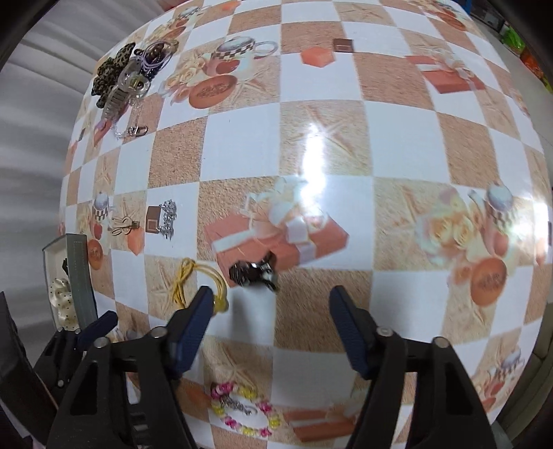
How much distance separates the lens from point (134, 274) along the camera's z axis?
18.6 cm

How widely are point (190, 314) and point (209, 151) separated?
0.132 m

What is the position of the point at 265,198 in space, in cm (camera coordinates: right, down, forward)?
(-0.4, -2.7, 15.0)

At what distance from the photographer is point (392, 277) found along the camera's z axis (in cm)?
12.6

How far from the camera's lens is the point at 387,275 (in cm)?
12.7

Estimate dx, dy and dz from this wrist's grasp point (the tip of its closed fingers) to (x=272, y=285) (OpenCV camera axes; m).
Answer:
(0.000, -0.003, 0.013)

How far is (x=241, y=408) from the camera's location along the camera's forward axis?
150mm

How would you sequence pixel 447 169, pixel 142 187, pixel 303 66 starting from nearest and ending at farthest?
pixel 447 169, pixel 303 66, pixel 142 187

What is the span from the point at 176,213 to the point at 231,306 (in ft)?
0.299

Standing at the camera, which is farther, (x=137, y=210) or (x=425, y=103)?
(x=137, y=210)

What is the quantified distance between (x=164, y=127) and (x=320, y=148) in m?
0.159

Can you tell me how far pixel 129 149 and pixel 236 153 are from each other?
0.150m

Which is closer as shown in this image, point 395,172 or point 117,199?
point 395,172

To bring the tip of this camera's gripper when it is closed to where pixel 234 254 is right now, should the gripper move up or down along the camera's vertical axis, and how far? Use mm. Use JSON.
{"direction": "up", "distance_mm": 23}

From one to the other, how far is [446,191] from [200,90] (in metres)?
0.235

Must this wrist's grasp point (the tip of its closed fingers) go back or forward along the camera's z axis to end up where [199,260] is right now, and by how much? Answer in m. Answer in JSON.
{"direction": "forward", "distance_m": 0.034}

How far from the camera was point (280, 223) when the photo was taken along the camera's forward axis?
0.147 m

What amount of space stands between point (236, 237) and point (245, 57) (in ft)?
0.590

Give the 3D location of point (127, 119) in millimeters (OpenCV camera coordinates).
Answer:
(-188, -152, 200)

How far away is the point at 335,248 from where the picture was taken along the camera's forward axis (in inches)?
5.40

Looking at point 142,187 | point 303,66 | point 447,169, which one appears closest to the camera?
point 447,169

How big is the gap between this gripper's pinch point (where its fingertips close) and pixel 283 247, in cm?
3.4

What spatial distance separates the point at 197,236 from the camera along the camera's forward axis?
0.164 metres

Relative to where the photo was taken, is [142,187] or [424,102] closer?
[424,102]

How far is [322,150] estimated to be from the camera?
13.9 centimetres

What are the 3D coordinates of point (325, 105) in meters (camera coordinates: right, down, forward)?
(0.042, -0.100, 0.137)

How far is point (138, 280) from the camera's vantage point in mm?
184
